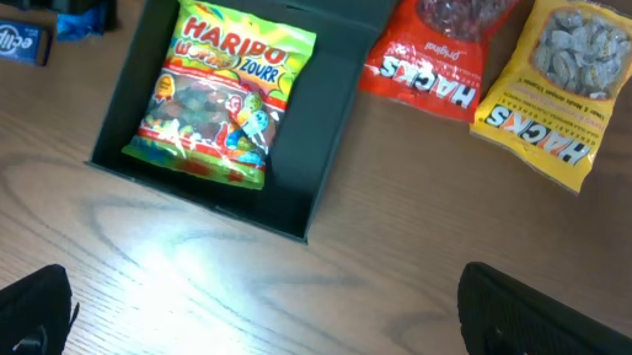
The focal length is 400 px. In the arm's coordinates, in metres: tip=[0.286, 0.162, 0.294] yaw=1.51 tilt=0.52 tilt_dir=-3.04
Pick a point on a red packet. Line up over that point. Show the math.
Red packet: pixel (427, 59)
Spot straight below the gripper: (288, 211)
Offset right in the image ≈ 0.130 m
Offset up in the image ≈ 0.142 m
Image right, in the arm's axes = (cos(yaw), sin(yaw)) = (cos(1.51), sin(1.51)) = (0.061, 0.998)
Image up, in the arm's axes = (-sin(yaw), cos(yaw)) = (-0.998, 0.061)
Move = offset right × image right + offset up × image up = 0.130 × (0.061, 0.998) + 0.142 × (-0.998, 0.061) = (-0.134, 0.138) m
Target = tip + move = (0.286, 0.162) + (-0.134, 0.138) = (0.152, 0.300) m
Distance to move = √((-0.134)² + 0.138²) = 0.192 m
Lined up already (within 0.02 m)? 0.192 ≥ 0.02, so no
